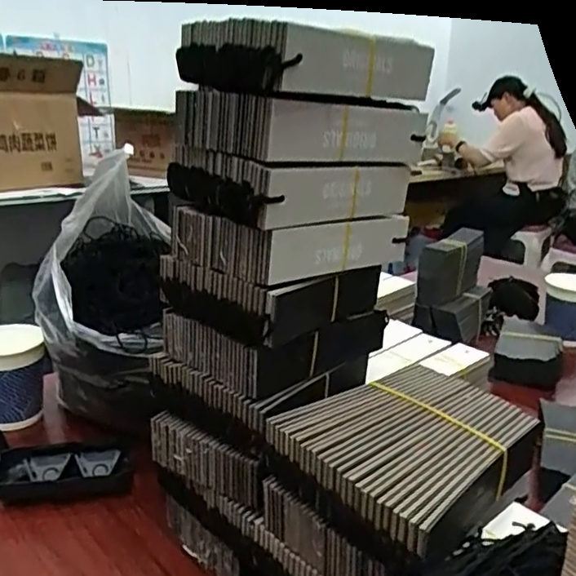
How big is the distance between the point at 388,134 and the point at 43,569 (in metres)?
0.38

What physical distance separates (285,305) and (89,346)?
0.700 feet

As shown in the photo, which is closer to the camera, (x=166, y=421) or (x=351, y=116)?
(x=351, y=116)

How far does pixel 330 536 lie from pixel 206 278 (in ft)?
0.54

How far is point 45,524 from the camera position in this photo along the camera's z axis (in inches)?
17.44

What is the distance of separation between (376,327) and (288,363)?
0.10 m

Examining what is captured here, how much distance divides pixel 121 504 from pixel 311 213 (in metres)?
0.29

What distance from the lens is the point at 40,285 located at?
538 millimetres

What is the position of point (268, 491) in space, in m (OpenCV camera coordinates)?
(-0.012, 0.120, 0.337)

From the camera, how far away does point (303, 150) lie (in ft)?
1.06

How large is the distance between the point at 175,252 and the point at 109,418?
225 mm

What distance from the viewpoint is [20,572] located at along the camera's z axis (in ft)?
1.29

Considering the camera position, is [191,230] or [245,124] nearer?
[245,124]

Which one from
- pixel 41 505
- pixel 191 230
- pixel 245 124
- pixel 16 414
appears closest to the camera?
pixel 245 124

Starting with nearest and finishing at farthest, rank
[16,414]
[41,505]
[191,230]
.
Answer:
[191,230]
[41,505]
[16,414]

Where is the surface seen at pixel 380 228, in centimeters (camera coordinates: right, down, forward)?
(6.3, -4.0, 38.9)

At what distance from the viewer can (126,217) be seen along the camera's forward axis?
2.160 feet

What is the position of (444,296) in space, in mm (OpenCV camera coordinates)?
(207, 11, 760)

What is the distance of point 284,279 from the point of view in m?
0.34

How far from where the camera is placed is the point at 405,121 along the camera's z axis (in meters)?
0.37

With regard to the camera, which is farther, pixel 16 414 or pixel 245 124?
pixel 16 414

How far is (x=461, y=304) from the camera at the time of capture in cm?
76.8

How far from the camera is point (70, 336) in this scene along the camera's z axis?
18.82 inches
